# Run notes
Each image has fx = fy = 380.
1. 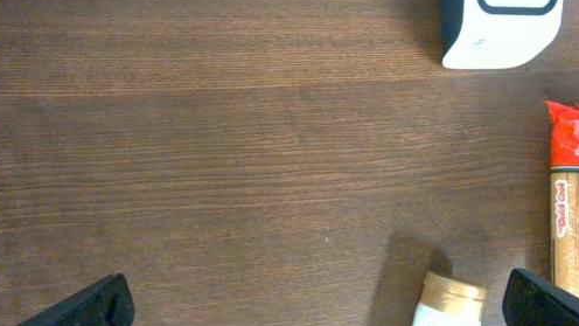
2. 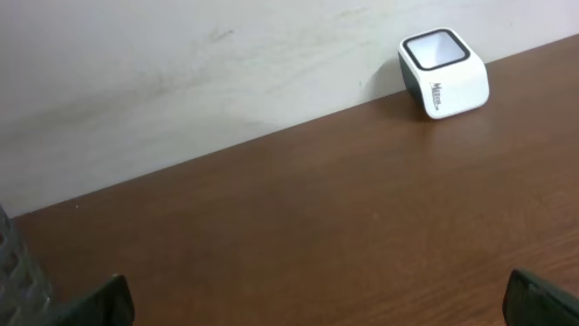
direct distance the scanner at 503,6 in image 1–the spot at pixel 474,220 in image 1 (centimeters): 18.7
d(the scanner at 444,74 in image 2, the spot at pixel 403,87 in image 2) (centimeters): 14.5
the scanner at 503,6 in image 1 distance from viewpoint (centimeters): 29.3
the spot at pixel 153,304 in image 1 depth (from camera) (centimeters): 31.6
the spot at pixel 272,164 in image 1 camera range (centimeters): 33.6
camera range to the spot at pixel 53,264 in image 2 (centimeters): 50.1
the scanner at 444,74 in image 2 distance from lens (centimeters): 48.1
